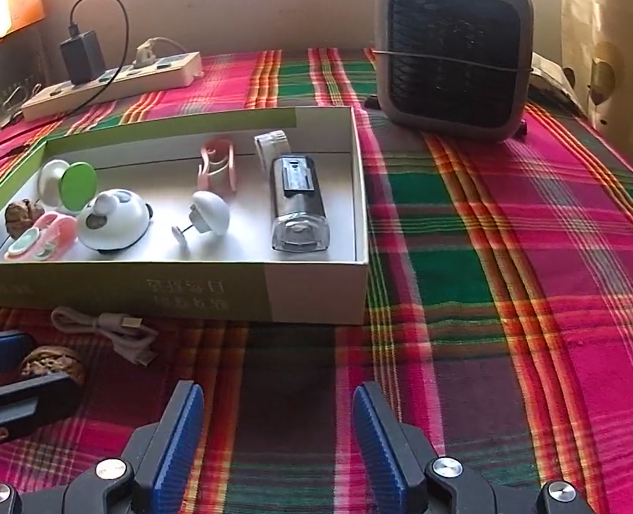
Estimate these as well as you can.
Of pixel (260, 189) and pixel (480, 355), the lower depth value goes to pixel (480, 355).
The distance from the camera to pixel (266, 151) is 0.230 m.
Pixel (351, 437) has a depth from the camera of 0.130 m.
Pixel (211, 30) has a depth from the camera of 0.534 m.
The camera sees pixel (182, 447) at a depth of 0.085 m.
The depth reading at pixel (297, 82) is 0.401 m.
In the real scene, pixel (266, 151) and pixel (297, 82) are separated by 0.212 m, point to point.
